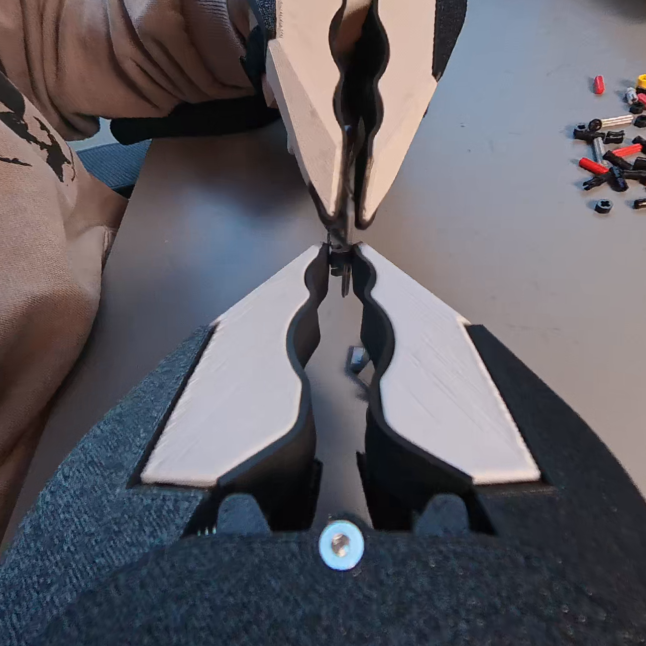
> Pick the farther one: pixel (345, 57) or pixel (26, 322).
pixel (26, 322)
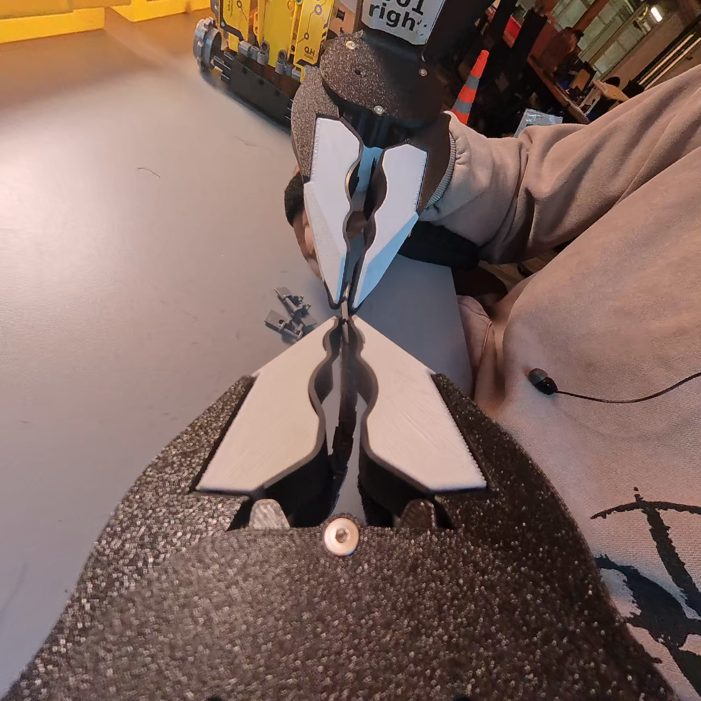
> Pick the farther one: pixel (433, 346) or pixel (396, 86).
pixel (433, 346)
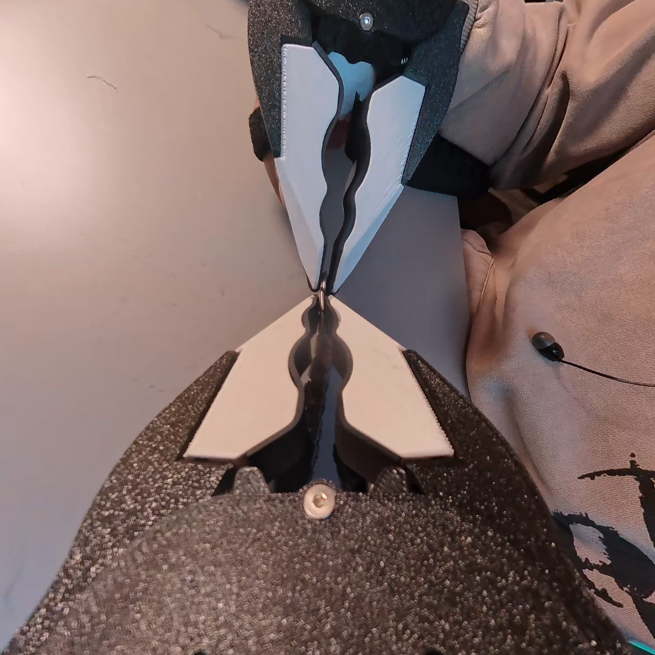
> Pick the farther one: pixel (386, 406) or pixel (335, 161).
pixel (335, 161)
